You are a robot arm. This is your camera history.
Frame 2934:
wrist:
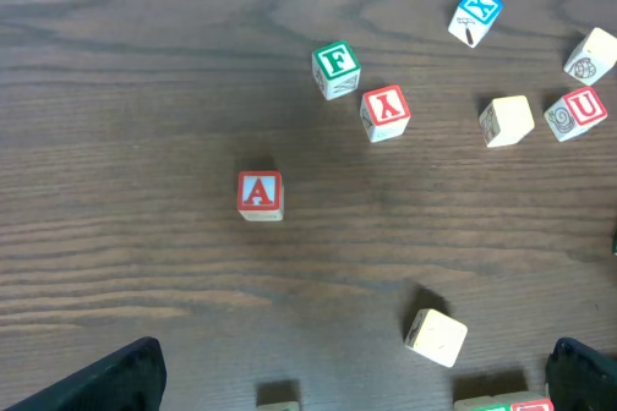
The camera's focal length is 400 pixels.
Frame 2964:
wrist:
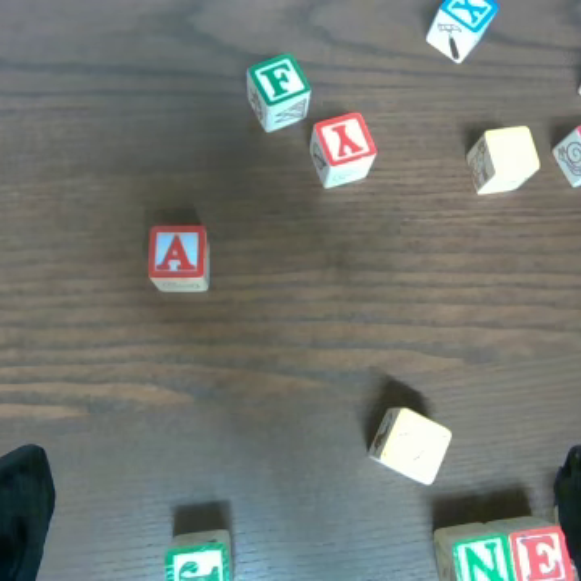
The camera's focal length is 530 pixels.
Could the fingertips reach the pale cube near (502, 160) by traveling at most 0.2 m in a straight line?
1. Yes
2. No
2.
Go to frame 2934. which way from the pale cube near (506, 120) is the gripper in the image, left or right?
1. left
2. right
1.
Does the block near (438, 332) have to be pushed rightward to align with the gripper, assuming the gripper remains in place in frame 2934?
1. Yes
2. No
2.
